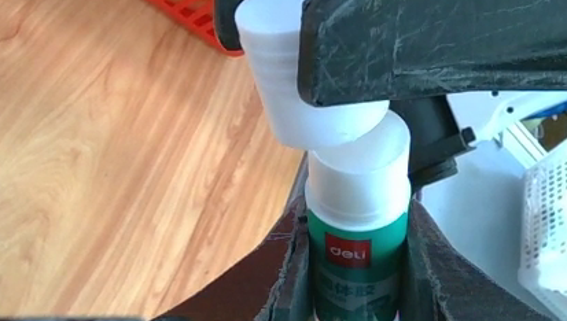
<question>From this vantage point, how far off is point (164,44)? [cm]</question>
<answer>50.8cm</answer>
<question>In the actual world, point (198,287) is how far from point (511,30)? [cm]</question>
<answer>39.4cm</answer>
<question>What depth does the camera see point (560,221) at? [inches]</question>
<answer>28.5in</answer>
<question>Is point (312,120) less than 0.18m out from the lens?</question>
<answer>yes</answer>
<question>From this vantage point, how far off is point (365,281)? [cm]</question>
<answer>11.3cm</answer>
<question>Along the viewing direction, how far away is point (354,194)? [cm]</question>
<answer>9.8cm</answer>
